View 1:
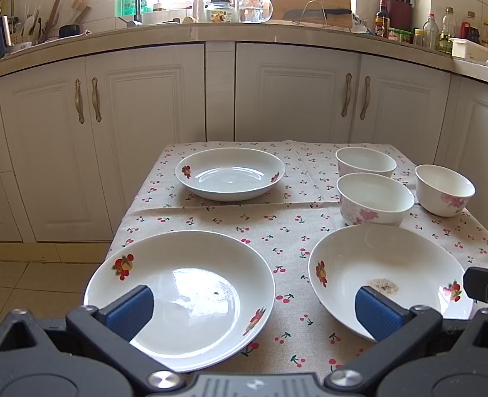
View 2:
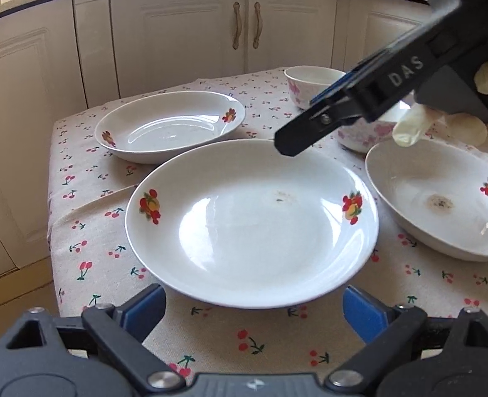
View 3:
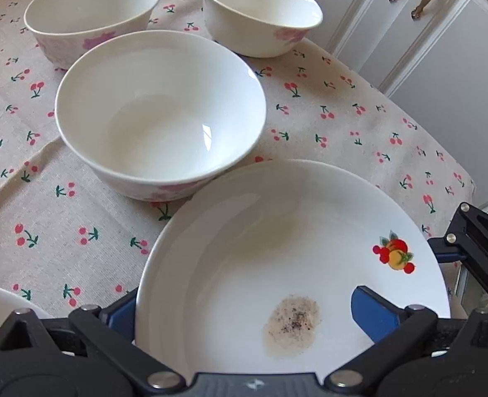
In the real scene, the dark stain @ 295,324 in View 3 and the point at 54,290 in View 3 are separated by 0.135 meters, point to point.
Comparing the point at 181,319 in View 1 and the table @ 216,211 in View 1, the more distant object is the table @ 216,211 in View 1.
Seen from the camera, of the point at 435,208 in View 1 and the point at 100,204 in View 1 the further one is the point at 100,204 in View 1.
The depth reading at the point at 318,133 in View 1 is 0.967 meters.
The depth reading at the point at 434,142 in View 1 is 0.994 meters.
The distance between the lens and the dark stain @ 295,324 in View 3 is 0.162 meters.
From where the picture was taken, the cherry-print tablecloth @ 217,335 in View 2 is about 0.169 meters away.
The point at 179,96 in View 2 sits 0.422 meters from the camera.
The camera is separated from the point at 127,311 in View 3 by 0.108 meters.
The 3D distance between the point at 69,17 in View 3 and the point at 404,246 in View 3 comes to 0.325 meters.
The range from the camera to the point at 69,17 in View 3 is 0.209 meters.
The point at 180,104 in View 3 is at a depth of 0.200 meters.
